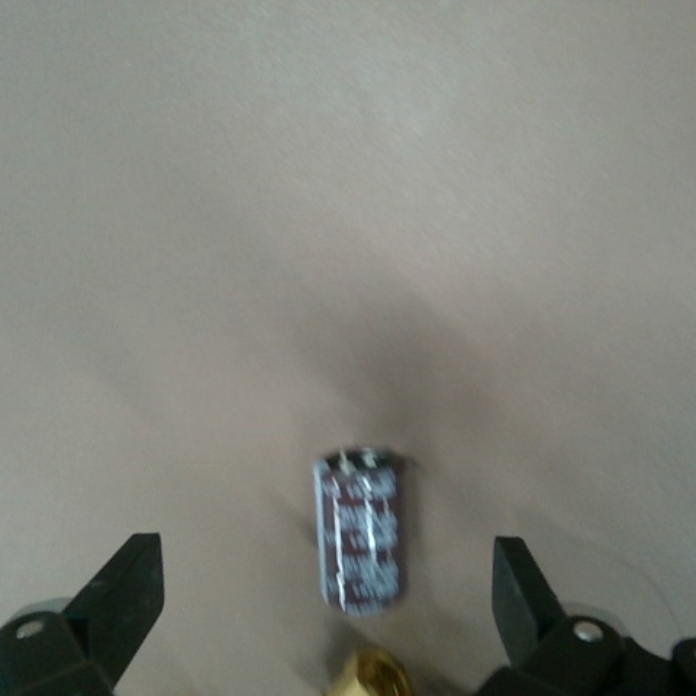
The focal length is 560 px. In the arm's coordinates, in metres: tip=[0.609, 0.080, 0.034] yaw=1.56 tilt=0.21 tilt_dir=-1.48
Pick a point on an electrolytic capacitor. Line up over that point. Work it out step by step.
Electrolytic capacitor: pixel (355, 479)
Going straight down, the gripper lands at: (339, 546)
Gap right in the picture: about 0.006 m
Gap up in the picture: about 0.022 m
Picture right, in the arm's axes = (cos(yaw), sin(yaw)) = (cos(1.56), sin(1.56)) = (0.011, 1.000)
Picture up, in the arm's axes = (-sin(yaw), cos(yaw)) = (-1.000, 0.011)
Move = gap right * picture right + gap up * picture up = 0.006 * (0.011, 1.000) + 0.022 * (-1.000, 0.011) = (-0.022, 0.006) m
Target = tip + move = (0.609, 0.080) + (-0.022, 0.006) = (0.587, 0.086) m
Length of the move = sqrt((-0.022)^2 + 0.006^2) = 0.023 m
Lined up before the move (within 0.02 m)? 0.023 >= 0.02, so no
